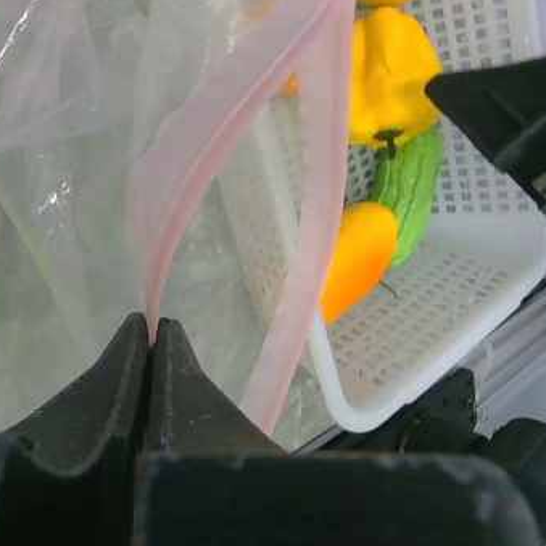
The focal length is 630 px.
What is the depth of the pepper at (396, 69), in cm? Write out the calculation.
Actual span ≈ 9.6 cm
Opposite edges: (393, 150), (399, 10)
Span in pixels = √((399 − 393)² + (150 − 10)²) = 140 px
Distance = focal length × actual span / span in pixels = 630 × 9.6 / 140 = 43.2 cm
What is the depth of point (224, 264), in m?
0.44
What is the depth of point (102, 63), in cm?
36.8
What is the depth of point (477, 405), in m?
0.64
